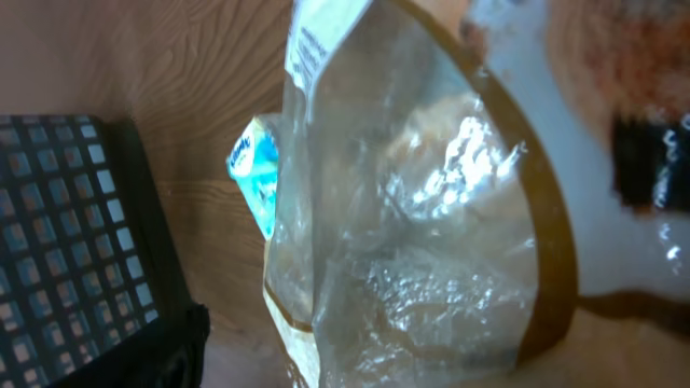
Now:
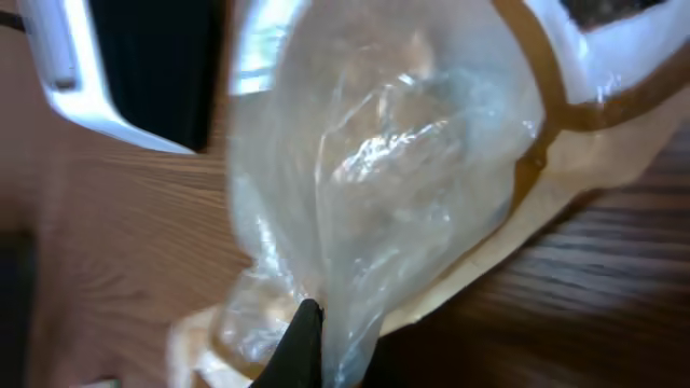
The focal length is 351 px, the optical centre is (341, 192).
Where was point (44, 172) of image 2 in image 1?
[112, 29]
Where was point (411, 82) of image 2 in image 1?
out of view
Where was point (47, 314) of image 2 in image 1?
[177, 155]
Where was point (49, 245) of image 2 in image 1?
[148, 89]
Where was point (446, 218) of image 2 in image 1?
out of view
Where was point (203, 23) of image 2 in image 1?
out of view
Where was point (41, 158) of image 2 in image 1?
[102, 20]
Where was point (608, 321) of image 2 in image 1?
out of view
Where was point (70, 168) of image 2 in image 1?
out of view
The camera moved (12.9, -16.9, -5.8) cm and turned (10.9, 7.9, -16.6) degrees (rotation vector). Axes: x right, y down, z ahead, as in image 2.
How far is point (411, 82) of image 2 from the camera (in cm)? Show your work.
Same point in image 1: out of view, so can't triangulate
Depth by eye: about 12.0 cm
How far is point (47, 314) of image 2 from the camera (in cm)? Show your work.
Same point in image 1: (177, 155)
Lens distortion: small
Without the rotation = (177, 155) rotated by (-10.9, -7.9, 16.6) degrees = (127, 165)
Parallax in y = 165 - 314 = -149 px
Pixels from centre = 165 - 192 = -27 px
Depth = (focal length * move down - pixels from centre * move ahead) / parallax = (351 * (-16.9) - (-27) * (-5.8)) / (-149) = (-5931.9 - 156.6) / (-149) = -6088.5 / (-149) = 40.9 cm
